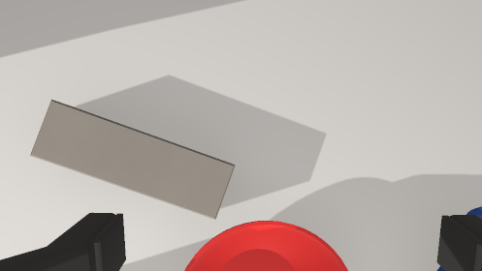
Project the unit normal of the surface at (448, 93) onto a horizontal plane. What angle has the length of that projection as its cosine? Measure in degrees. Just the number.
90

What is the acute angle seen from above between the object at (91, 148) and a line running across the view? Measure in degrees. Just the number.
20

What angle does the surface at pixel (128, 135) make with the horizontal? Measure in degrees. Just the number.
0

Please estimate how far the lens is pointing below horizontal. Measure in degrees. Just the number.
85

